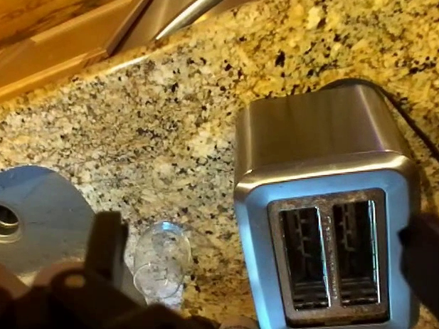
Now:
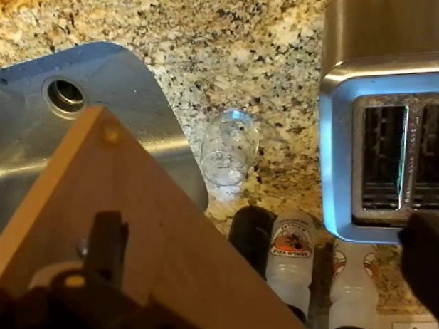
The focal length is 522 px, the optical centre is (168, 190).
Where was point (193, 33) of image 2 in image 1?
[116, 151]
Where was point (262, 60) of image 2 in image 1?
[184, 172]
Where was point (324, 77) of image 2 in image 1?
[237, 185]
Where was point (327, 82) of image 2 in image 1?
[240, 190]
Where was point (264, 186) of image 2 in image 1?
[203, 295]
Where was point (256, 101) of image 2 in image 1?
[184, 211]
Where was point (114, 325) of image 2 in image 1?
on the gripper
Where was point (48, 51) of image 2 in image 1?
out of view
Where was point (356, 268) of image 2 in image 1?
out of view
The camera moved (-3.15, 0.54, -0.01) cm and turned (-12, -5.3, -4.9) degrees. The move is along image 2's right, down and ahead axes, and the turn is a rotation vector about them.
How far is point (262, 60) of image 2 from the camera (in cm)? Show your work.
Same point in image 1: (184, 172)
Lens distortion: small
With the camera's turn undone = (184, 172) rotated by (12, 5.3, 4.9) degrees = (240, 63)
Shift in x = 240 − 262 = -22 px
Pixels from centre = 240 − 168 = 72 px
Depth = (focal length × move right − pixels from centre × move ahead) / shift = (522 × (-3.15) − 72 × (-0.01)) / (-22) = (-1644.3 − (-0.72)) / (-22) = -1643.58 / (-22) = 74.7 cm
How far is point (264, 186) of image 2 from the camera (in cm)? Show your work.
Same point in image 1: (203, 295)
Lens distortion: small
With the camera's turn undone = (203, 295) rotated by (12, 5.3, 4.9) degrees = (246, 189)
Shift in x = 246 − 264 = -18 px
Pixels from centre = 246 − 168 = 78 px
Depth = (focal length × move right − pixels from centre × move ahead) / shift = (522 × (-3.15) − 78 × (-0.01)) / (-18) = (-1644.3 − (-0.78)) / (-18) = -1643.52 / (-18) = 91.3 cm
